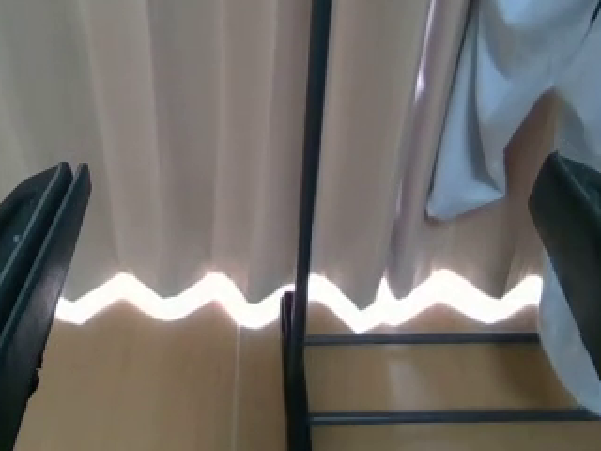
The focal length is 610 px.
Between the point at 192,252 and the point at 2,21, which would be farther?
the point at 192,252

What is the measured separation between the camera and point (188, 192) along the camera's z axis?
1.022 m

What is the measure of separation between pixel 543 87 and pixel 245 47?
0.395m

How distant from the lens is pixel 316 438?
1003mm

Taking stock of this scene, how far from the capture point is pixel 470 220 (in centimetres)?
109.0

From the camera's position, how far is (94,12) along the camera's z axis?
817 mm

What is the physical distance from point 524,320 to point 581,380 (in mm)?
420

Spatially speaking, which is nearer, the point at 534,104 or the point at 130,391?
the point at 534,104

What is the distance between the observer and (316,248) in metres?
1.108

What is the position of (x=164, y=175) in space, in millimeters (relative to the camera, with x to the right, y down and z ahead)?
(-227, -82, 993)

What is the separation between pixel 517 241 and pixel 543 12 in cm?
50.1

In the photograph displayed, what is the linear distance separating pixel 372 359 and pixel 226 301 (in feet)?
0.972

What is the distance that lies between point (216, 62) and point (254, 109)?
96 millimetres

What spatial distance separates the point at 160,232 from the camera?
1070 millimetres

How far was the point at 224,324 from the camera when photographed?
3.848 ft

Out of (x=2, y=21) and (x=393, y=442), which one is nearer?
(x=2, y=21)

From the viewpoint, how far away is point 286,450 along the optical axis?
99.0 cm

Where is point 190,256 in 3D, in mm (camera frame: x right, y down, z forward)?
(-207, 57, 1124)

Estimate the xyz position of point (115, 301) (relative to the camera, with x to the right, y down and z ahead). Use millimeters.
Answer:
(-363, 147, 1175)

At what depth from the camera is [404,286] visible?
1.183m

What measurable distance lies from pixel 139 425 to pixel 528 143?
765 millimetres
